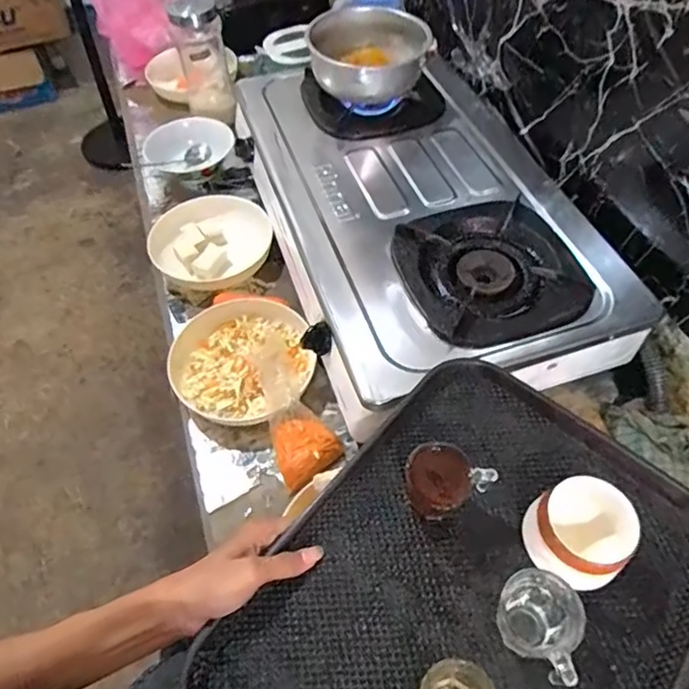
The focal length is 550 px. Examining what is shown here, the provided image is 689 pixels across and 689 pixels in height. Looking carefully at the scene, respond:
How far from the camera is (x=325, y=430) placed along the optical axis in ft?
2.151

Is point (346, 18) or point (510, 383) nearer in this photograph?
point (510, 383)

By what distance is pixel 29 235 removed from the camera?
6.140ft

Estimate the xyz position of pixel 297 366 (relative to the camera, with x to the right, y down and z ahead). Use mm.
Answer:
(-62, 29, 740)

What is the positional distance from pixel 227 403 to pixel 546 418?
37.6 cm

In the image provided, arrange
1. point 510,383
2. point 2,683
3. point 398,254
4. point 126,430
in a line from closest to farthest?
point 2,683 < point 510,383 < point 398,254 < point 126,430

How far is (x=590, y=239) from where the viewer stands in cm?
75.8

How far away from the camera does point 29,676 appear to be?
390mm

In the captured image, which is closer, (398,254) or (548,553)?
(548,553)

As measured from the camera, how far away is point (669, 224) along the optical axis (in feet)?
2.107

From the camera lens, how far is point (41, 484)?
1.431 m

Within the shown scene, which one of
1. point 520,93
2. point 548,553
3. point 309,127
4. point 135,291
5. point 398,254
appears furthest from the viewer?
point 135,291

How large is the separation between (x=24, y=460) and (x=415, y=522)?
1.377 m

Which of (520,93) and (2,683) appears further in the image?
(520,93)

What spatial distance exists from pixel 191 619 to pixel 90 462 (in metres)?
1.170

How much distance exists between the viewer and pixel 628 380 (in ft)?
2.377

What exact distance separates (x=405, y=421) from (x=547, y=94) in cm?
53.7

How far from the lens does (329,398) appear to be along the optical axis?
0.719m

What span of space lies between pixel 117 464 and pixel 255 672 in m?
1.163

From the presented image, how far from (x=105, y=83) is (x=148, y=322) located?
1135 millimetres

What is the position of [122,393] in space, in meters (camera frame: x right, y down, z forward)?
(-0.644, 0.143, 1.613)

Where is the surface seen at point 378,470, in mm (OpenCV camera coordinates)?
(31, 116, 508)

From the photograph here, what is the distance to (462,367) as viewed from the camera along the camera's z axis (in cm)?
56.2
